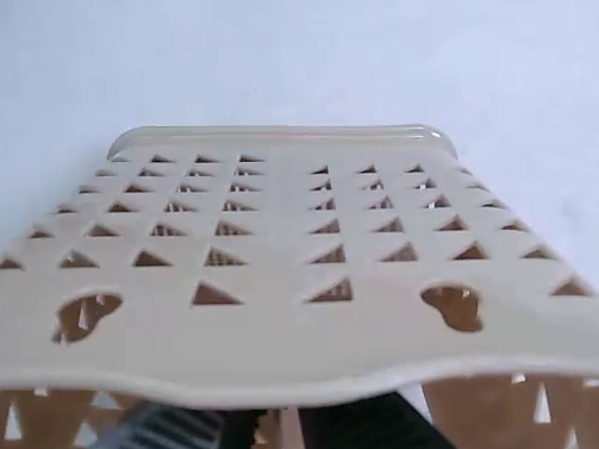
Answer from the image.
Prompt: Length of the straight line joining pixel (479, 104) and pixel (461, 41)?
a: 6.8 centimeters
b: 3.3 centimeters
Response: b

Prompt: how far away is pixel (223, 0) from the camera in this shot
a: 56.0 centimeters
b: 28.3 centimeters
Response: b

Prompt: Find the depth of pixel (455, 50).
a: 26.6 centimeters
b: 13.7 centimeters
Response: a

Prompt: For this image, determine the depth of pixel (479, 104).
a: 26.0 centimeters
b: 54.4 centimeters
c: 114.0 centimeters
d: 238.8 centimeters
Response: a

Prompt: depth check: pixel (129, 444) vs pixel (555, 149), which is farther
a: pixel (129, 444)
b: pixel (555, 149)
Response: b

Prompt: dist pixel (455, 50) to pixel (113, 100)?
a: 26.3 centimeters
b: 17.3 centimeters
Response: b

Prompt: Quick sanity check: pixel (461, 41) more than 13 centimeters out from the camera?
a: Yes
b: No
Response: a

